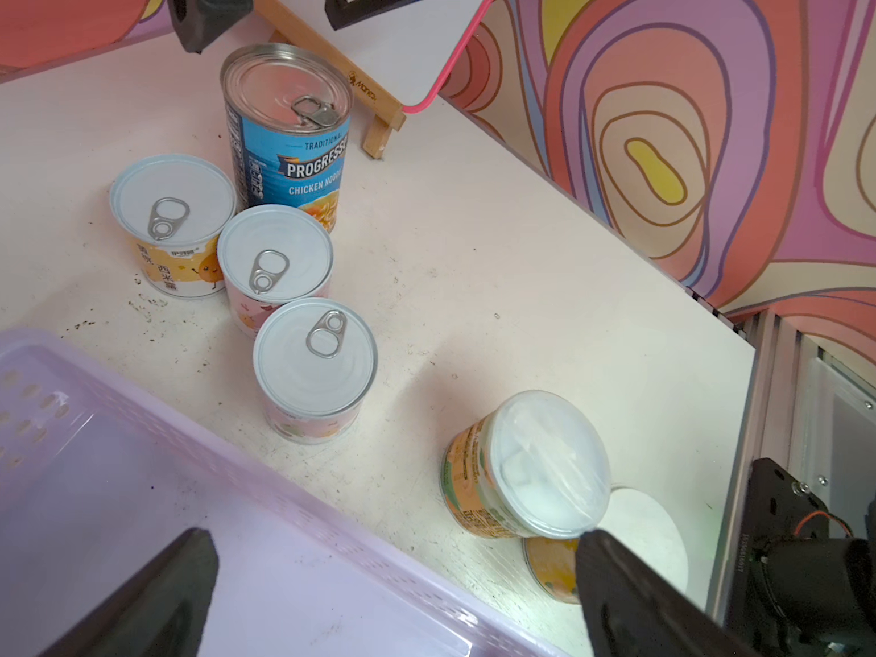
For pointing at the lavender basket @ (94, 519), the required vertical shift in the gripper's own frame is down.
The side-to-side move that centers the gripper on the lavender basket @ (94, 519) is 0.17 m to the left.
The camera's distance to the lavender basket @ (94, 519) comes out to 0.22 m.
